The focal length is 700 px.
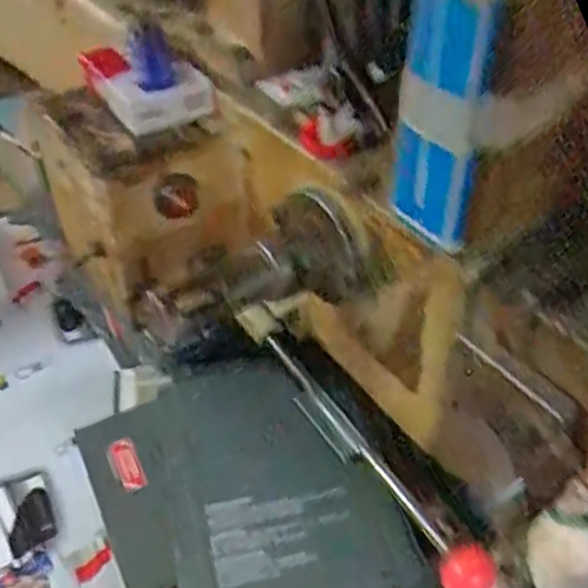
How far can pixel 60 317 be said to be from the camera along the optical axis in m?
0.75

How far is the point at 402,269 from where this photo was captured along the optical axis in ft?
1.19

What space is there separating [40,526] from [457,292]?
42.4 centimetres

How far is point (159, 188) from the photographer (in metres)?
0.45

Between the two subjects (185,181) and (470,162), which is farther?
(185,181)

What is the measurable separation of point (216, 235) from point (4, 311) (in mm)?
379

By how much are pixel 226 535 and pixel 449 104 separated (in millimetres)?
354

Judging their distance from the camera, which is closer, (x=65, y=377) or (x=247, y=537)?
(x=247, y=537)

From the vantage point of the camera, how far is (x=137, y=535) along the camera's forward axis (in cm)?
52.0

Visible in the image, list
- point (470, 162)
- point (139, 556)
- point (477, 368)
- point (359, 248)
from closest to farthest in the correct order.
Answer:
point (470, 162) → point (477, 368) → point (359, 248) → point (139, 556)

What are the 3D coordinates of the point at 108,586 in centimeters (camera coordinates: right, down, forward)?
(-14.3, 22.4, 54.2)

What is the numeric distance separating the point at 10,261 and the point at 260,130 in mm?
475

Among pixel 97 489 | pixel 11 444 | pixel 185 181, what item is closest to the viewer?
pixel 185 181

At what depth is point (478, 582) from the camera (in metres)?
0.36

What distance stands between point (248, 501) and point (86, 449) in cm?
16.4

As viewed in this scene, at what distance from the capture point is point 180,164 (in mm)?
448

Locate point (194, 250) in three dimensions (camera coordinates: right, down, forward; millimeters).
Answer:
(-70, -30, 489)

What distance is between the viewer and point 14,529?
58.1cm

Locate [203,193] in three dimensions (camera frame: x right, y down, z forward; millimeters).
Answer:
(-60, -67, 462)

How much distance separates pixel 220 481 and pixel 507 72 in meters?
0.37

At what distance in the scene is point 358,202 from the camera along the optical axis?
0.39 m

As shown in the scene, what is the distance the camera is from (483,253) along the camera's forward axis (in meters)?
0.32

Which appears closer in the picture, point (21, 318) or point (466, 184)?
point (466, 184)
